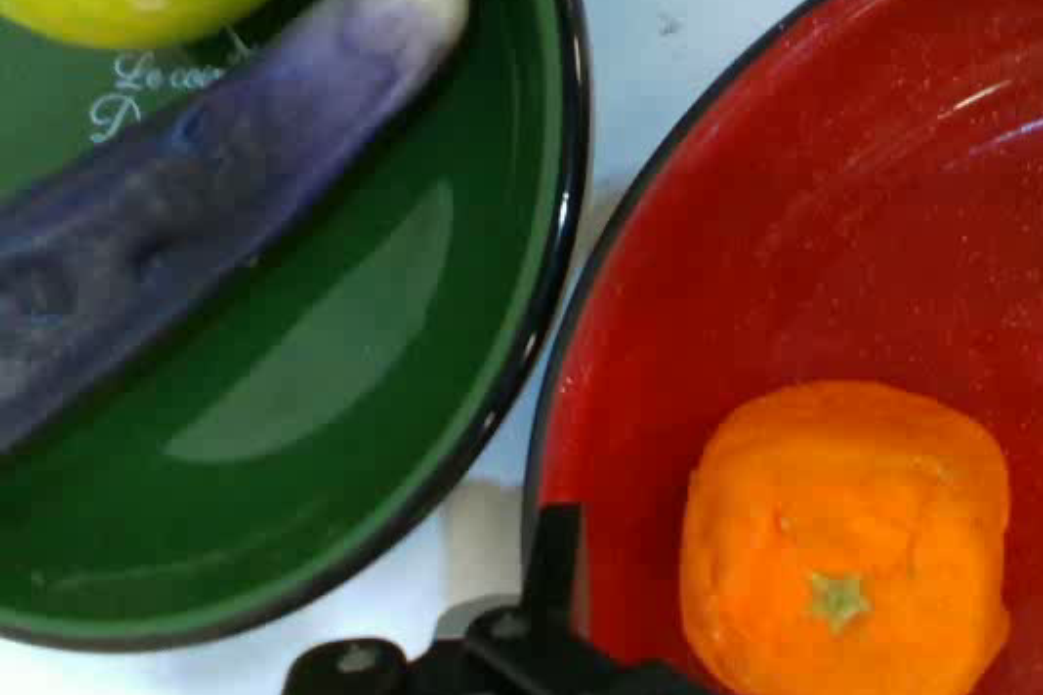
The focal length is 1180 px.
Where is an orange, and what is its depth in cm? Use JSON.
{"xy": [844, 545], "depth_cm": 19.4}
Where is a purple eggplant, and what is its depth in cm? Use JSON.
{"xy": [215, 176], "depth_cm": 23.5}
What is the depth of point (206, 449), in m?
0.273
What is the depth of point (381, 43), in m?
0.228
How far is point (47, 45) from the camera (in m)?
0.280
